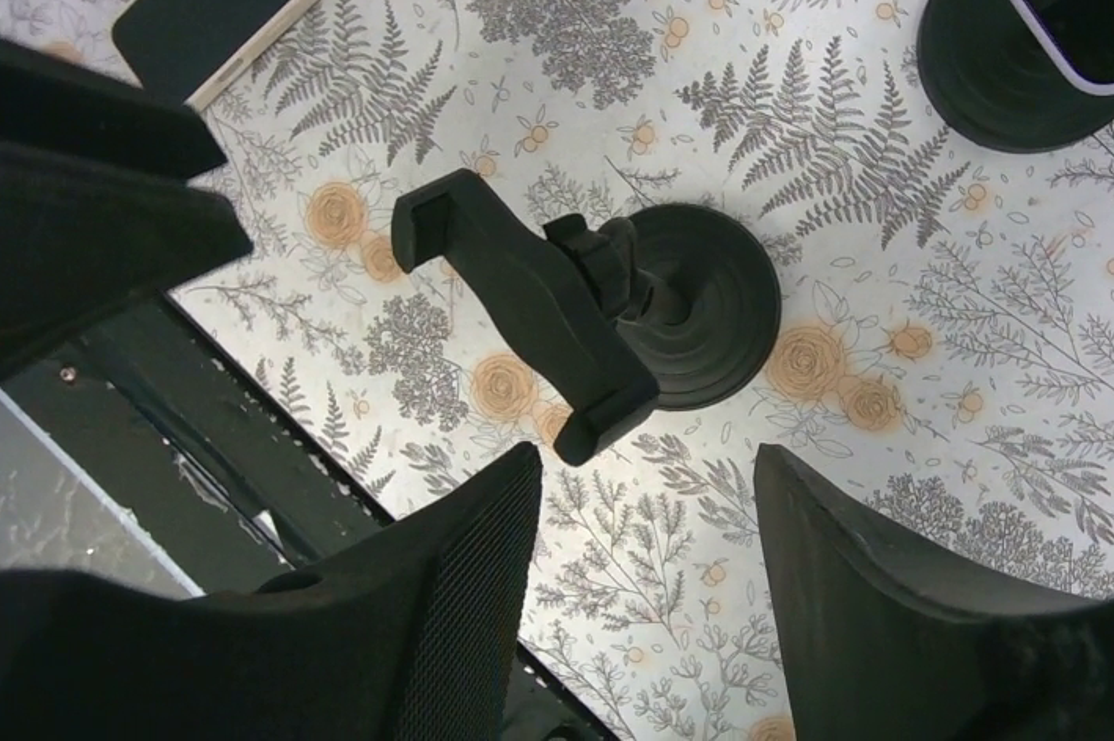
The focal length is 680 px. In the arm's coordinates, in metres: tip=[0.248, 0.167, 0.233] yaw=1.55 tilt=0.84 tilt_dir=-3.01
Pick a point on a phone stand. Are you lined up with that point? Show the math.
Phone stand: at (1000, 90)
Going straight down, the gripper lands at: (720, 386)
Error right in the picture: about 0.138 m
Error up in the picture: about 0.148 m
Picture right, in the arm's axes = (cos(yaw), sin(yaw)) = (cos(1.55), sin(1.55)) = (0.021, 1.000)
Picture up, in the arm's axes = (-sin(yaw), cos(yaw)) = (-1.000, 0.021)
Move = error right * picture right + error up * picture up = 0.138 * (0.021, 1.000) + 0.148 * (-1.000, 0.021) = (-0.145, 0.141) m
Target = tip + move = (0.248, 0.167) + (-0.145, 0.141) = (0.103, 0.308) m
Length of the move = sqrt((-0.145)^2 + 0.141^2) = 0.202 m
Lined up (within 0.02 m)? 0.202 >= 0.02, so no
